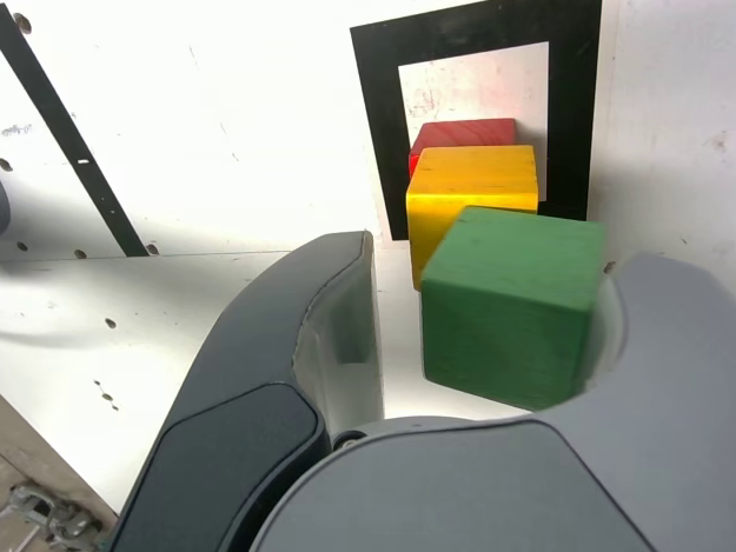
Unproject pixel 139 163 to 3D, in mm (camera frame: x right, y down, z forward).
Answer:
(-132, -65, 264)

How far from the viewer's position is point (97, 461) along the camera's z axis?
0.543 m

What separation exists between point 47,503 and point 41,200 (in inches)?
134.47

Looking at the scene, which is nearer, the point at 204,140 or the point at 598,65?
the point at 598,65

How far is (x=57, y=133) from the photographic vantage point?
10.45 inches

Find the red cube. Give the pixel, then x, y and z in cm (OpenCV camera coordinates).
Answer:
[464,134], at (4.2, -6.1, 20.0)

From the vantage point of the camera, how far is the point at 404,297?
275mm

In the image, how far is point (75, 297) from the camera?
1.165 ft

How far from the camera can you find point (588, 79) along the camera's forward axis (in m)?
0.185

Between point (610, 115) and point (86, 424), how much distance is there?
1.799 feet

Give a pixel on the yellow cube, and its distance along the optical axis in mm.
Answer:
[471,191], 140 mm

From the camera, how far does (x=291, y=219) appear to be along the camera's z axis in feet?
0.859

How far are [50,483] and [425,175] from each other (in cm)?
357.5

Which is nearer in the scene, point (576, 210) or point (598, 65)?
point (598, 65)

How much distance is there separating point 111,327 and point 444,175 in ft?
1.072

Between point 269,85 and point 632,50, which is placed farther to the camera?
point 269,85

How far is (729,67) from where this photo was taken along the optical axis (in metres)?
0.172

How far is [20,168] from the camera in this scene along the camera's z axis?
0.948ft

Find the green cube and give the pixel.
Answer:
[511, 306]

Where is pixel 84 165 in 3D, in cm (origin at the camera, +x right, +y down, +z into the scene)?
(-17.1, -6.7, 27.4)
